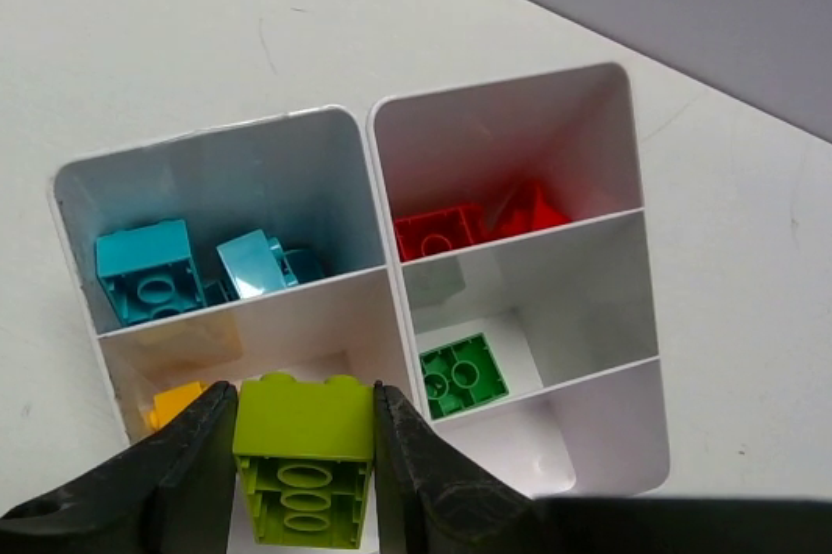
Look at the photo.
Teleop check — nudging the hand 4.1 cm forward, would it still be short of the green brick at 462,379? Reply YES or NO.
YES.
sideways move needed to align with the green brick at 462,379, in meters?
For the green brick at 462,379: 0.068 m to the right.
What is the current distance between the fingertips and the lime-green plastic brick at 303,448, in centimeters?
1.5 cm in a straight line.
